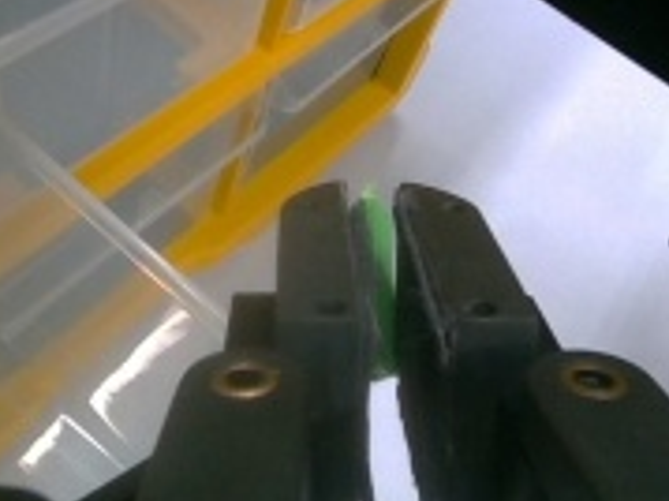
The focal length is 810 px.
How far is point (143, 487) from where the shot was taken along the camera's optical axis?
6.1 centimetres

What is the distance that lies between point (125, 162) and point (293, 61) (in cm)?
7.5

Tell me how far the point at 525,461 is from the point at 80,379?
0.841ft

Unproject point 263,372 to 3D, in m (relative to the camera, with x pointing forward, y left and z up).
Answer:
(0.073, 0.006, -0.011)

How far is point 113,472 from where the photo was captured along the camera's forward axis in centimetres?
29.3

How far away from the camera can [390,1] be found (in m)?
0.31

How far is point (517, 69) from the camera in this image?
47.3cm

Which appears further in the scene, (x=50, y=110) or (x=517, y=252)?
(x=517, y=252)

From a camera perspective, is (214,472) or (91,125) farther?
(91,125)

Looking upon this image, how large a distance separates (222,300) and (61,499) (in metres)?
0.10

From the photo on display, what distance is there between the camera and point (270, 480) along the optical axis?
6.2cm

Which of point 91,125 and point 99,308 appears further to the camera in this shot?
point 99,308

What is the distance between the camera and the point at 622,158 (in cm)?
45.8

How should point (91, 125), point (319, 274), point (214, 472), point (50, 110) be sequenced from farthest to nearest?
point (91, 125) → point (50, 110) → point (319, 274) → point (214, 472)

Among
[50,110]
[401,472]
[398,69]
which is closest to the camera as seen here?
[50,110]

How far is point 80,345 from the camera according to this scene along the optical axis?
293 millimetres

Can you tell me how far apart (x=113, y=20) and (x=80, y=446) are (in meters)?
0.17

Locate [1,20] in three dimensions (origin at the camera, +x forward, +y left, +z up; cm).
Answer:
(13.9, 5.9, 4.1)

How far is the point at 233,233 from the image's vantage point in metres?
0.33

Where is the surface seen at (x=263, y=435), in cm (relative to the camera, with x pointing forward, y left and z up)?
(6.6, 0.6, -1.5)

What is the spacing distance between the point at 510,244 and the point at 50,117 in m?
0.27

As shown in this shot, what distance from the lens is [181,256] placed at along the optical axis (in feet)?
1.04

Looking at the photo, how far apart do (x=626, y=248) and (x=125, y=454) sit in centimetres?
26.9
